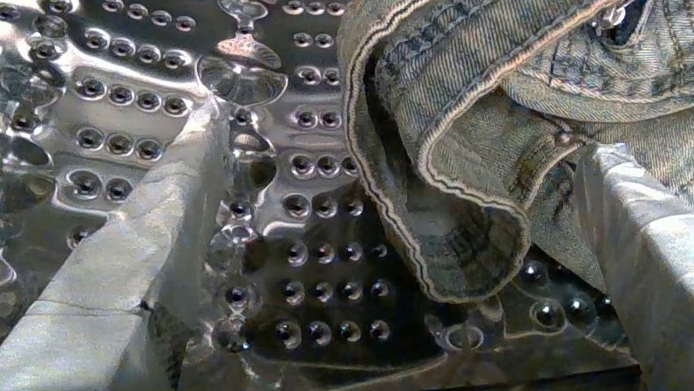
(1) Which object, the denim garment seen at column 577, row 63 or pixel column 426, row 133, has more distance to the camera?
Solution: The denim garment seen at column 577, row 63 lies farther out.
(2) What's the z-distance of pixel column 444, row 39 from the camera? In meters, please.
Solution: 0.130m.
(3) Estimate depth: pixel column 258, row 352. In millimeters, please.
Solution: Close to 194mm.
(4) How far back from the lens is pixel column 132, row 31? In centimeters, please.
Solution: Approximately 26.9cm.
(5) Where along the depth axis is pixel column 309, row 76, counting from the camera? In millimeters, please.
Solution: Around 279mm.
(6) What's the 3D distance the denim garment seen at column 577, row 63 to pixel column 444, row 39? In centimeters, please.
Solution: Roughly 7.8cm in a straight line.
